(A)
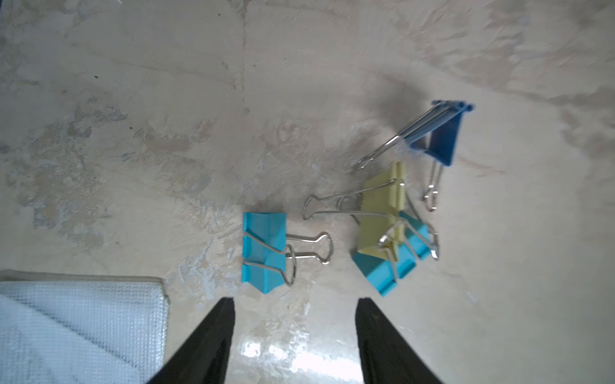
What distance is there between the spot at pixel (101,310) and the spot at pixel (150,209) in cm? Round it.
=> around 8 cm
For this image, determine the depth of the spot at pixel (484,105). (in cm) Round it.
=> around 16 cm
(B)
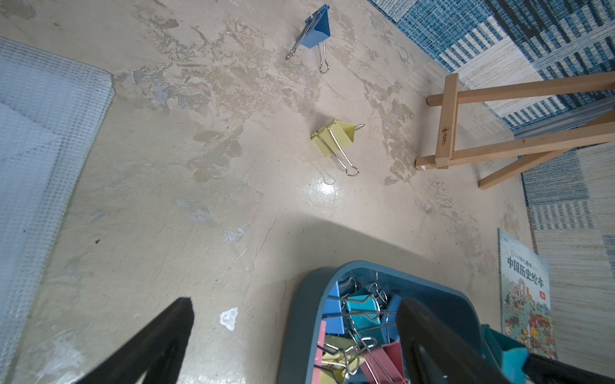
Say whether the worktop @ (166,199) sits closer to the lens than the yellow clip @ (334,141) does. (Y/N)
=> Y
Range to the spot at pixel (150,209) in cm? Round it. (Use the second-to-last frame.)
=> around 17 cm
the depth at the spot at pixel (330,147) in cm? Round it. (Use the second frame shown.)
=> around 28 cm
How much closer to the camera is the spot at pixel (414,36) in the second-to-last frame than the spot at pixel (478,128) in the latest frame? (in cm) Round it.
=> 37 cm
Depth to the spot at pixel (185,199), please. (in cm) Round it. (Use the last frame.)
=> around 19 cm
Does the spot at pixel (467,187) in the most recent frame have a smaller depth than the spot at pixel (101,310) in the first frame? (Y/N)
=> N
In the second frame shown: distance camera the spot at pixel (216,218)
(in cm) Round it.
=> around 20 cm
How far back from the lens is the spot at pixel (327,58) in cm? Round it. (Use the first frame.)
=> around 17 cm
